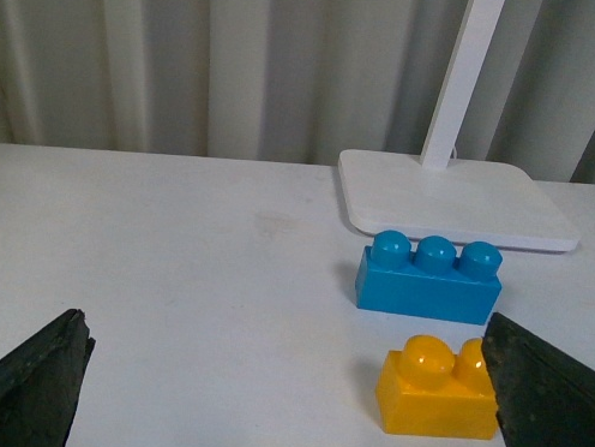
Along the hand's own axes, what displacement gets it to the yellow block? Give it in cm.

right: 9.6, down: 13.2, forward: 10.0

